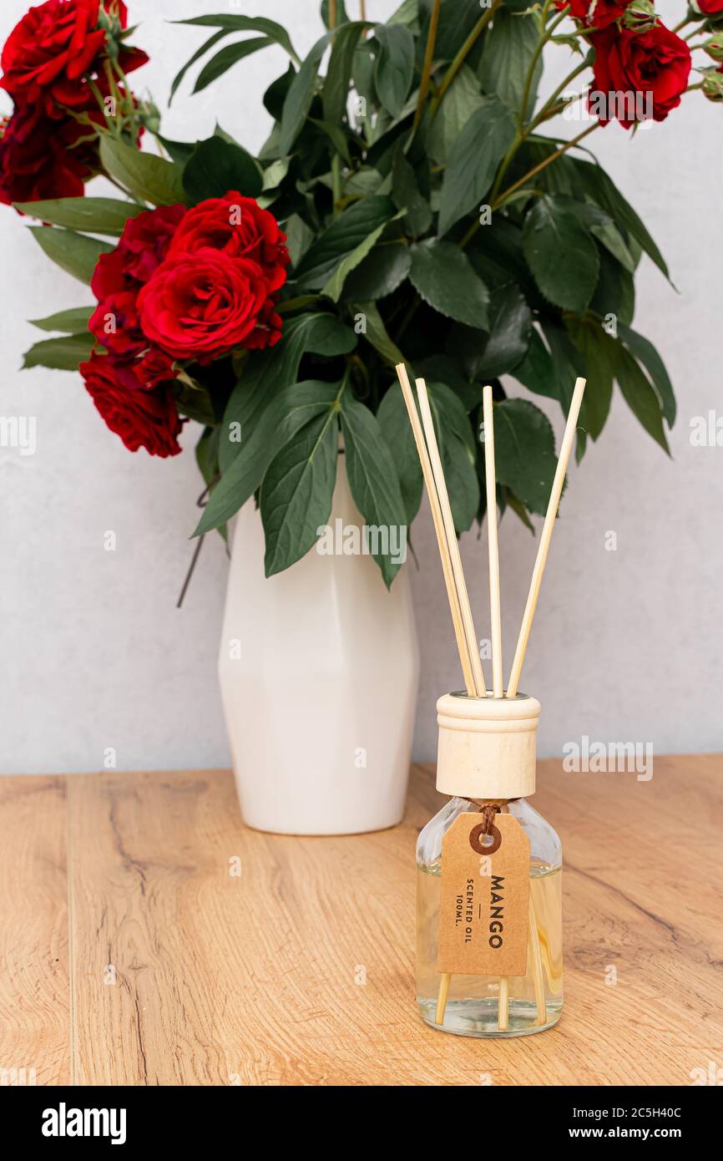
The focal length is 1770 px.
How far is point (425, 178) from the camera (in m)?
0.960
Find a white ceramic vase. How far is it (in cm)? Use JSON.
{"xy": [317, 686], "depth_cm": 95.9}
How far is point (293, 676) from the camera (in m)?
0.960
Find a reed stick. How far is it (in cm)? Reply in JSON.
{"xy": [448, 568], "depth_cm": 68.4}
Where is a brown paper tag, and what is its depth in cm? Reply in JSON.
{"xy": [484, 899], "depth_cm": 65.5}
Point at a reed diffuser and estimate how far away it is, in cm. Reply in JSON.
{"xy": [485, 795], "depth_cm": 65.5}
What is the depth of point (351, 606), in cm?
96.4
